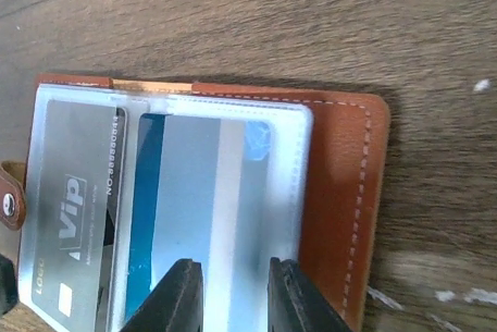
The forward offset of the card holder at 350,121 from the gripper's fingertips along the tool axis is 0.02 m.
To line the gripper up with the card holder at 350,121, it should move 0.03 m to the right and 0.03 m up.
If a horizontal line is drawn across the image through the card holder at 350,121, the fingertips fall below it.
